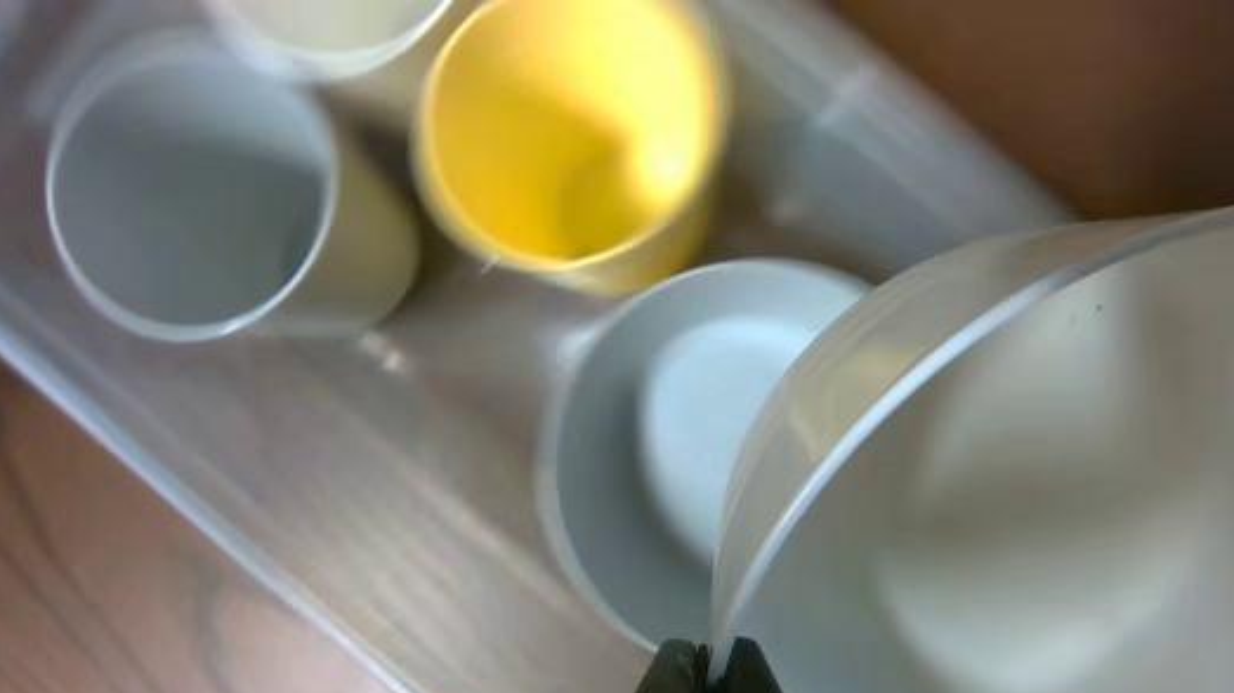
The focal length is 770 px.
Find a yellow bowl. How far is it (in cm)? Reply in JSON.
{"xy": [569, 126], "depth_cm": 24.3}
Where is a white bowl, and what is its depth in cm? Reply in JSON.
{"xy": [694, 350], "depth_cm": 25.2}
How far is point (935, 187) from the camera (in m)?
0.274
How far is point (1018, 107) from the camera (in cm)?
27.2
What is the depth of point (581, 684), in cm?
28.2
